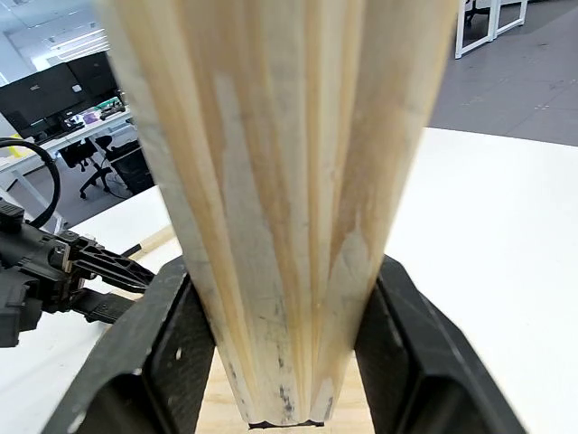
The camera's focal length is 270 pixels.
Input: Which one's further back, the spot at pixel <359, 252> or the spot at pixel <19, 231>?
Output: the spot at pixel <19, 231>
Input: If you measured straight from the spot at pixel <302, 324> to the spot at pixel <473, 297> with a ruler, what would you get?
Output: 199 mm
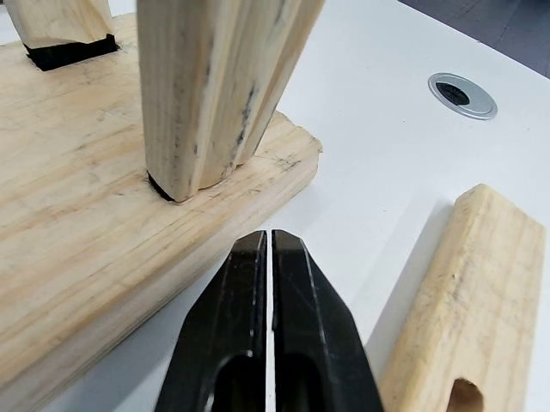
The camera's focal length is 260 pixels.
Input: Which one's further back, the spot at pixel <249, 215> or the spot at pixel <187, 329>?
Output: the spot at pixel <249, 215>
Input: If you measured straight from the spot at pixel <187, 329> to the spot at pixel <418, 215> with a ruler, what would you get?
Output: 137 mm
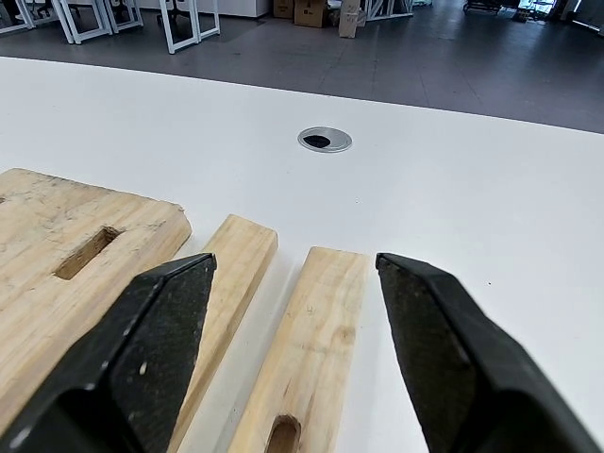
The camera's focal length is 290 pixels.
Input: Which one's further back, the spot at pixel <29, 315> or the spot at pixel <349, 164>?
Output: the spot at pixel <349, 164>
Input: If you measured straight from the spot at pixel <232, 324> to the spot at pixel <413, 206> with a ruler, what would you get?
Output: 179 mm
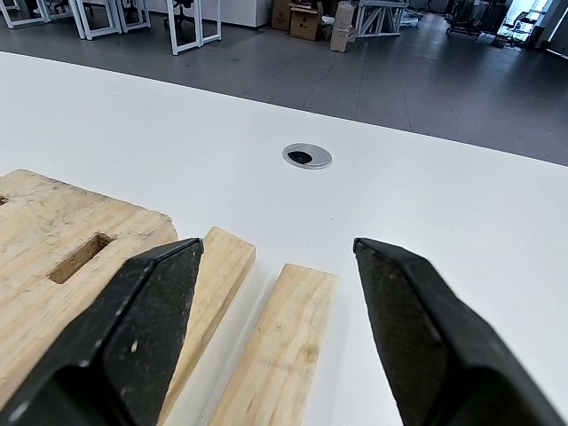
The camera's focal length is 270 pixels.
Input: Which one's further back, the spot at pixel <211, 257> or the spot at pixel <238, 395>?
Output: the spot at pixel <211, 257>
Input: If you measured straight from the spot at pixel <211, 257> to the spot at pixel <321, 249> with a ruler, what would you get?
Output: 88 mm
